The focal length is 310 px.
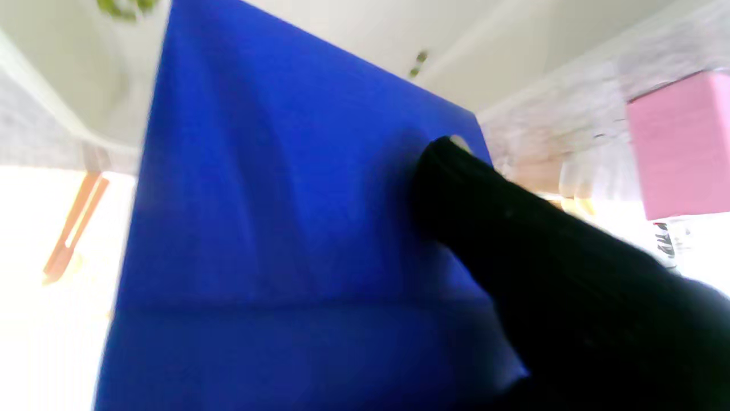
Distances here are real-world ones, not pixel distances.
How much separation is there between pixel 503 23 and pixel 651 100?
0.185 meters

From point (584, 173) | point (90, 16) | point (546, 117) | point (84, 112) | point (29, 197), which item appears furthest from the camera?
point (584, 173)

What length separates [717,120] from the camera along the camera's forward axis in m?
0.226

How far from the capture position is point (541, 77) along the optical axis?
21.8 cm

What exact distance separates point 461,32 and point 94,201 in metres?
0.446

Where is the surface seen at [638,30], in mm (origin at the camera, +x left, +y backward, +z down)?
(-158, -172, -100)

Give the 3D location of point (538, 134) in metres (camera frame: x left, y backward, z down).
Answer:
(-0.191, -0.326, -0.077)

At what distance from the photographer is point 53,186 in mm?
369

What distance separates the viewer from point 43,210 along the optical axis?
35.7 cm

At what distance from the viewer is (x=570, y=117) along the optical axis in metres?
0.286

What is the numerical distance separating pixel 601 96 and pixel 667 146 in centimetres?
7.7

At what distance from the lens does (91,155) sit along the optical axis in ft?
1.101

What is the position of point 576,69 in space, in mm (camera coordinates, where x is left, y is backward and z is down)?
(-149, -210, -94)

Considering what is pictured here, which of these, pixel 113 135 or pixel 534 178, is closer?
pixel 113 135

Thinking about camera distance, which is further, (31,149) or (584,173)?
(584,173)

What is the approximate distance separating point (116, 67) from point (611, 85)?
33.6 cm

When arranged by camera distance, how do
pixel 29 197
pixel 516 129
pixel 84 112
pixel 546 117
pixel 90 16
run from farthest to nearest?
pixel 29 197
pixel 516 129
pixel 546 117
pixel 84 112
pixel 90 16

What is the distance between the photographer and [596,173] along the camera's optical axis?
515 mm

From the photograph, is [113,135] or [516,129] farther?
[516,129]

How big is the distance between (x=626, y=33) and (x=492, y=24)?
3.24 inches

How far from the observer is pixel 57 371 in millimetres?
317

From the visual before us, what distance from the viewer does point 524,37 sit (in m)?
0.175

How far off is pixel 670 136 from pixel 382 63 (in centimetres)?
25.2
